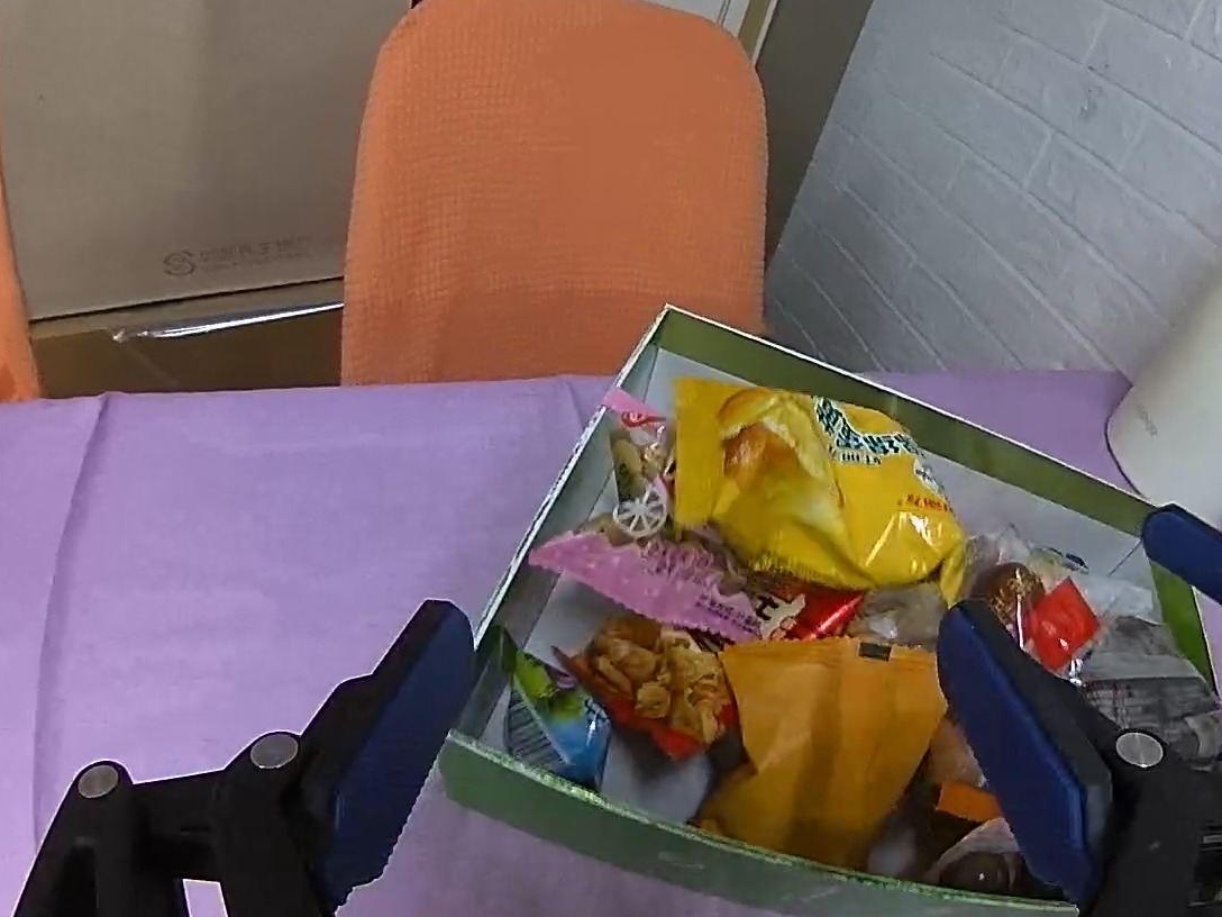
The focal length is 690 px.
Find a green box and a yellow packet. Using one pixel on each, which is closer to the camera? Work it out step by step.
Green box: at (737, 852), depth: about 14.2 cm
Yellow packet: at (815, 498), depth: about 19.9 cm
Comparison: 14.2 < 19.9
Closer: green box
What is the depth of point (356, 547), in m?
0.245
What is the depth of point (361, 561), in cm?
24.2
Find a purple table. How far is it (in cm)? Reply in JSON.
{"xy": [142, 532], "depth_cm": 21.1}
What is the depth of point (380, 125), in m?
0.440
